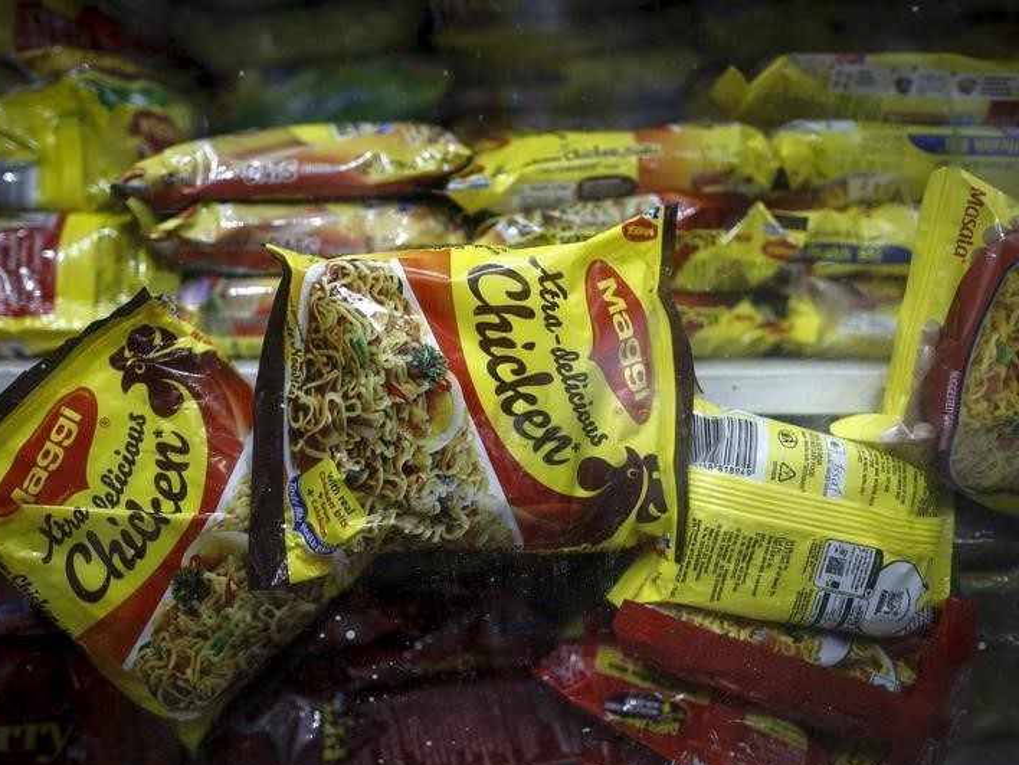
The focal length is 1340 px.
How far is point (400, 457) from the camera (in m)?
0.417
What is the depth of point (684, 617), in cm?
44.5
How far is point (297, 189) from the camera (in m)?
0.499
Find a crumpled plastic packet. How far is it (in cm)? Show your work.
Position in the image: (127, 513)
Edge pixels: (41, 366), (231, 695)
Apparent size = sqrt((231 - 41)^2 + (695 - 366)^2) = 380 px
Real size: about 12.4 cm
Distance from the camera = focal length * real size / apparent size = 1340 * 12.4 / 380 = 43.7 cm
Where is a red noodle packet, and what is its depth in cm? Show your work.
Position in the image: (780, 670)
Edge pixels: (616, 630), (924, 708)
Apparent size = sqrt((924 - 616)^2 + (708 - 630)^2) = 318 px
Real size: about 10.7 cm
Distance from the camera = focal length * real size / apparent size = 1340 * 10.7 / 318 = 45.1 cm
